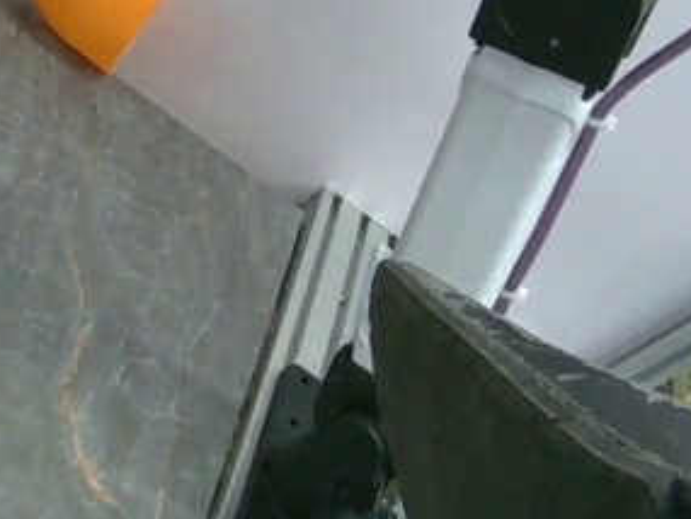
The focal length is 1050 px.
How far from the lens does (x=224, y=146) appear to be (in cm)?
86.0

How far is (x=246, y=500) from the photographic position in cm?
66.5

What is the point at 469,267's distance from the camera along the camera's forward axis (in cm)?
54.6

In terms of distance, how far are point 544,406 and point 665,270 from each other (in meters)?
0.848

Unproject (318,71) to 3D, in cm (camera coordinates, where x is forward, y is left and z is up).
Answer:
(84.5, 2.3, 15.0)

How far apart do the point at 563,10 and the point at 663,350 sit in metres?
0.542

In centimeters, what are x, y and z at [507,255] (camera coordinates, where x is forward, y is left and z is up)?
(53.9, -7.4, 0.3)

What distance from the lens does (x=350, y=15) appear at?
0.810m

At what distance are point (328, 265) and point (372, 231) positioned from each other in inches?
3.13

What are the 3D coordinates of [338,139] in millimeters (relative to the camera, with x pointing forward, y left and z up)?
(884, 9, 100)

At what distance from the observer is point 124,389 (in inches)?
25.81

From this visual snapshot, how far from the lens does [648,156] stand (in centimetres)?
85.5

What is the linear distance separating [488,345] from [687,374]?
946 millimetres

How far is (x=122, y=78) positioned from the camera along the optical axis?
2.707 feet

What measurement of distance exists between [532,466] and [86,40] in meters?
0.741

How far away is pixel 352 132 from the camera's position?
2.879 ft

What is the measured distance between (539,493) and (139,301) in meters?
0.621

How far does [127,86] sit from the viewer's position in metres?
0.824
